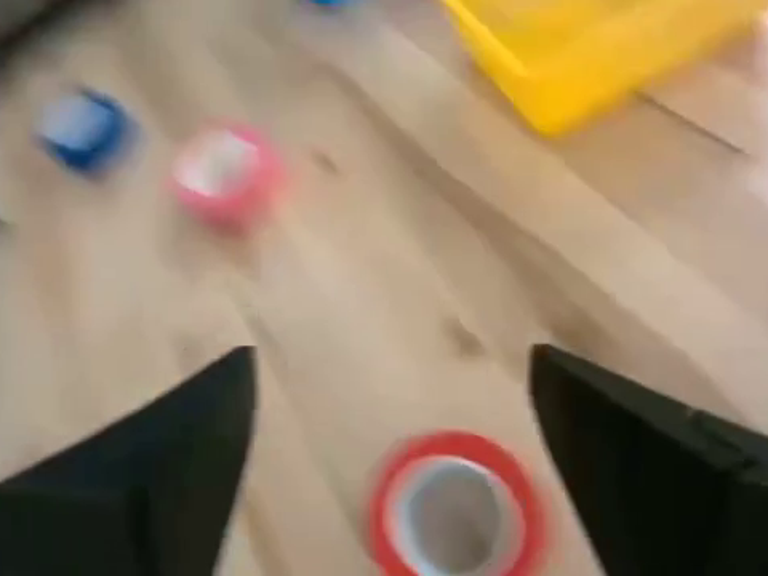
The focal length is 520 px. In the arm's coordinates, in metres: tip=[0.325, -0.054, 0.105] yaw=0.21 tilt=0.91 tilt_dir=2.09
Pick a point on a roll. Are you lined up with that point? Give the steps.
Roll: pixel (456, 512)
Where the gripper would land, going straight down: (489, 463)
Offset right in the image ≈ -0.014 m
Offset up in the image ≈ -0.018 m
Image right, in the arm's axes = (cos(yaw), sin(yaw)) = (cos(0.21), sin(0.21)) = (0.978, 0.208)
Image up, in the arm's axes = (-sin(yaw), cos(yaw)) = (-0.208, 0.978)
Move = offset right × image right + offset up × image up = -0.014 × (0.978, 0.208) + (-0.018) × (-0.208, 0.978) = (-0.010, -0.021) m
Goal = tip + move = (0.325, -0.054) + (-0.010, -0.021) = (0.315, -0.075) m
Length of the move = √((-0.010)² + (-0.021)²) = 0.023 m
Lined up (within 0.02 m)? 0.023 ≥ 0.02, so no
